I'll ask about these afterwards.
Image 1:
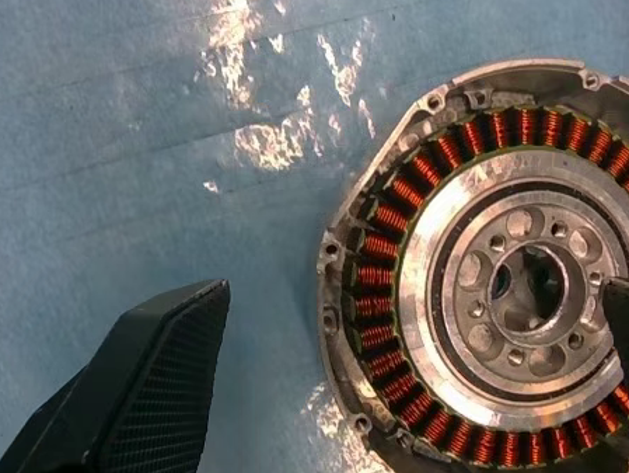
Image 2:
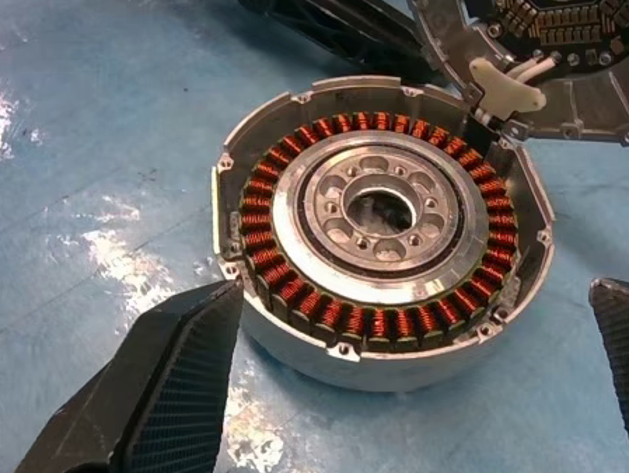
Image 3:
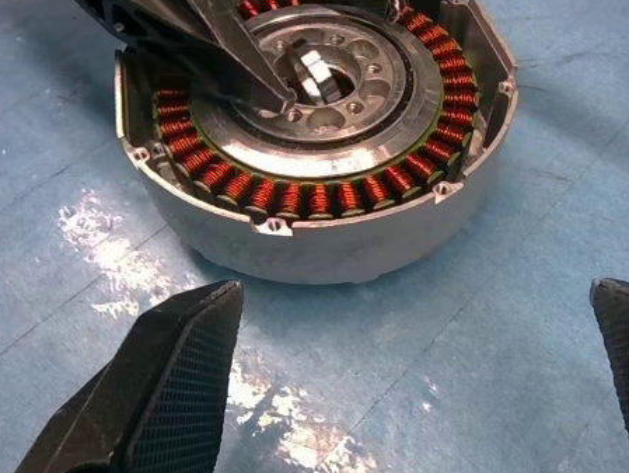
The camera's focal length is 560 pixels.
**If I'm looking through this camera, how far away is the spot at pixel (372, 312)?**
about 5.3 in

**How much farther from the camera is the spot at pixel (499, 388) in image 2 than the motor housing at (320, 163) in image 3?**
1.4 in

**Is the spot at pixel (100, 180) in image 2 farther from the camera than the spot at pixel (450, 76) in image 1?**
yes

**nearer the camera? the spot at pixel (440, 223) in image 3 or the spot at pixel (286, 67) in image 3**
the spot at pixel (440, 223) in image 3

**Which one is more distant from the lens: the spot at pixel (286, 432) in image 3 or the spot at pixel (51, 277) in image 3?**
the spot at pixel (51, 277) in image 3

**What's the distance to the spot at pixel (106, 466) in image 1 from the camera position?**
about 2.4 in

